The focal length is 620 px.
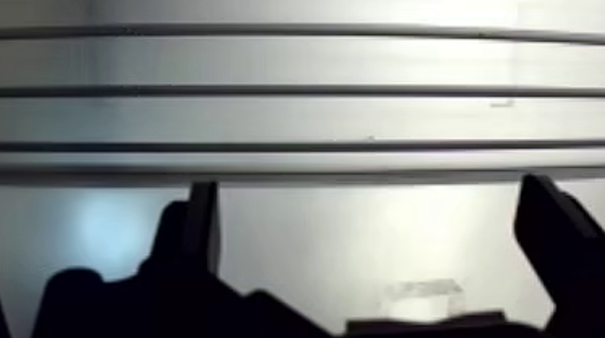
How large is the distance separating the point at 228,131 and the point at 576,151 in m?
0.319

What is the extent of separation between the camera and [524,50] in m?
0.487

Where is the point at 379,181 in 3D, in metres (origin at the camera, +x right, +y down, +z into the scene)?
(0.065, 0.011, 0.526)

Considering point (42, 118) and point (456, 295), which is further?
point (456, 295)

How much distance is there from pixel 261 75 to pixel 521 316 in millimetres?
380

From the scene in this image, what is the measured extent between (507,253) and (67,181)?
410 millimetres

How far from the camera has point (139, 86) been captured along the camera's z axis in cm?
47.5

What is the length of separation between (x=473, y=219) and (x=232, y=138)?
0.230 meters

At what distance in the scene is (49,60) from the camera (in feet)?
1.496

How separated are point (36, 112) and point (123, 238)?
13.5cm

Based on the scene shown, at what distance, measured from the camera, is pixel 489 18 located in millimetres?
471

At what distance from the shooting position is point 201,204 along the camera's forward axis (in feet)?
0.494

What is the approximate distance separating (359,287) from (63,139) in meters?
0.299

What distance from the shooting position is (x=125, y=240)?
52.8 cm

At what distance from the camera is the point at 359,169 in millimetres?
527

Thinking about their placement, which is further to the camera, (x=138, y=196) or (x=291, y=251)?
(x=291, y=251)

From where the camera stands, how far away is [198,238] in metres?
0.135

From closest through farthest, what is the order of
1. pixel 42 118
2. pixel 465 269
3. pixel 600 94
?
pixel 42 118
pixel 600 94
pixel 465 269

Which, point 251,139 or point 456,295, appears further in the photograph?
point 456,295

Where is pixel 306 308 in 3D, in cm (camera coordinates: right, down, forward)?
(0.5, 13.3, 58.6)

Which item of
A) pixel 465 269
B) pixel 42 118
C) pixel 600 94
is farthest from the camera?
pixel 465 269

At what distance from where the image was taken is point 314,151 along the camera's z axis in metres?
0.516

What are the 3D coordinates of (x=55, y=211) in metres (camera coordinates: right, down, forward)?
(-0.213, 0.039, 0.510)
